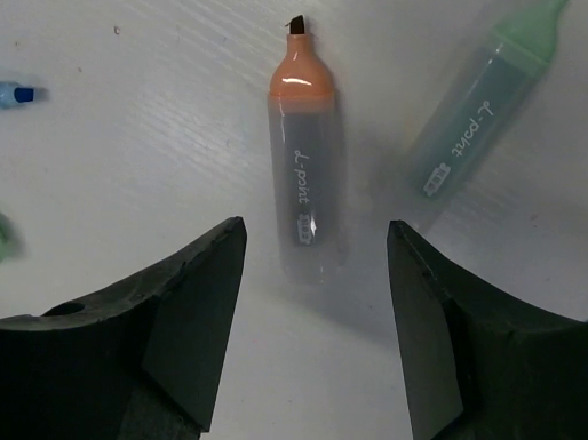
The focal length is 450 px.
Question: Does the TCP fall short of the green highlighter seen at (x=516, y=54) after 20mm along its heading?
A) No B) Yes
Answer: B

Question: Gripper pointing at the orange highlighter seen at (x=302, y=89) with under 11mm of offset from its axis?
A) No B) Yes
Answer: A

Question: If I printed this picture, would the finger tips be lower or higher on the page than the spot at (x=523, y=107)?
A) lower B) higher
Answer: A

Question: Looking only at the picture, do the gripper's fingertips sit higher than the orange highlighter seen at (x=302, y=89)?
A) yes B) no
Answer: B

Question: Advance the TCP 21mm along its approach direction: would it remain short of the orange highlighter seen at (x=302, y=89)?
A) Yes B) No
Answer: A

